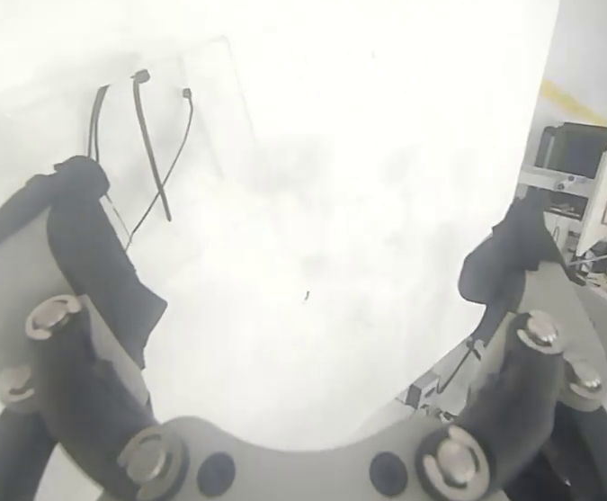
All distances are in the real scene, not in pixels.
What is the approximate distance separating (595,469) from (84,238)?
0.11 meters

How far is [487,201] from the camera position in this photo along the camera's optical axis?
0.60m

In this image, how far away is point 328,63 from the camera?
277 mm

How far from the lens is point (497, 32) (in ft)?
1.47

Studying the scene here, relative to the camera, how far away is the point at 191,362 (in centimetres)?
28.6

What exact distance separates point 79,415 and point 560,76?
3566 millimetres

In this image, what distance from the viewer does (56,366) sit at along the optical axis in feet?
0.23

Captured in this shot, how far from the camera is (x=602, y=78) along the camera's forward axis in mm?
3547

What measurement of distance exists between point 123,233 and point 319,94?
16.5 cm

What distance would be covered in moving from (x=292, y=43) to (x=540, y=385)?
242 millimetres

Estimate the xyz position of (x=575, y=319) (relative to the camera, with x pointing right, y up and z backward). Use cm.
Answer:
(6.1, -1.4, -9.1)

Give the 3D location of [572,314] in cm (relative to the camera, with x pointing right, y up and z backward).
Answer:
(6.0, -1.3, -9.2)

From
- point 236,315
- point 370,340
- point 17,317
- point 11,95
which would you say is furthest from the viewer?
point 370,340

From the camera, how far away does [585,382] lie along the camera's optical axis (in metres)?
0.08

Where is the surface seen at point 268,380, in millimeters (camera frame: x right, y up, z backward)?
(-28, -103, -354)

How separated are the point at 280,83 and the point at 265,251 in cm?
12.1

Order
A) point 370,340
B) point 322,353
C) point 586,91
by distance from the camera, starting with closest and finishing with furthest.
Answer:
1. point 322,353
2. point 370,340
3. point 586,91

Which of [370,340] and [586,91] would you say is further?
[586,91]

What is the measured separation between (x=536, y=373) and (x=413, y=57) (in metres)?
0.34

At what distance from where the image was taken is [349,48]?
28.6 cm

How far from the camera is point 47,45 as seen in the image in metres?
0.16

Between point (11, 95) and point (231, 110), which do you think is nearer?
point (11, 95)

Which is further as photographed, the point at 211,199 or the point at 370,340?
the point at 370,340
